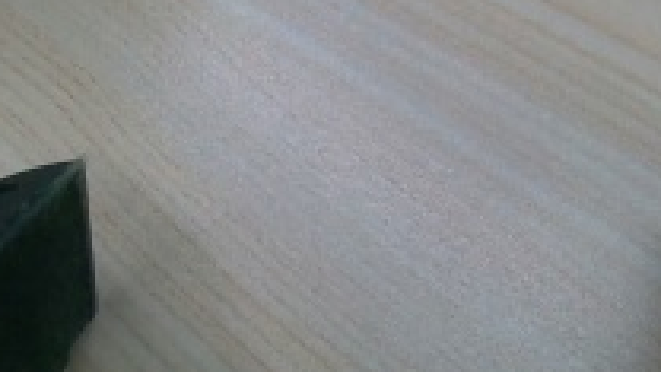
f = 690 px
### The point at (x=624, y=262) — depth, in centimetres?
10 centimetres

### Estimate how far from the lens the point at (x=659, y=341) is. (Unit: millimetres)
99 millimetres

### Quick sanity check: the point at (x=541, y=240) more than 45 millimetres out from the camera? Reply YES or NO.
YES

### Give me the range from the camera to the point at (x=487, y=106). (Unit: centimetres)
12 centimetres

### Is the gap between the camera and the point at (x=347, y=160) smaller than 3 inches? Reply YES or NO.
NO

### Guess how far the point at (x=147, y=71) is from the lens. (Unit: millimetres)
119 millimetres

